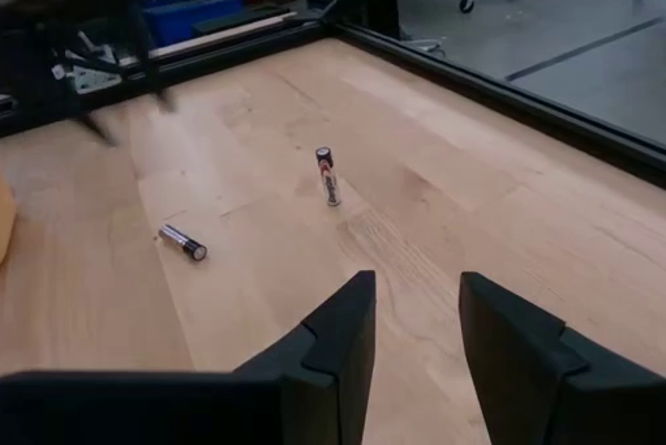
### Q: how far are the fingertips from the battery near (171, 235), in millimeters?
232 mm

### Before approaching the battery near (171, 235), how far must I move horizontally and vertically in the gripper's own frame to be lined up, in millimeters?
left by 152 mm, down by 61 mm

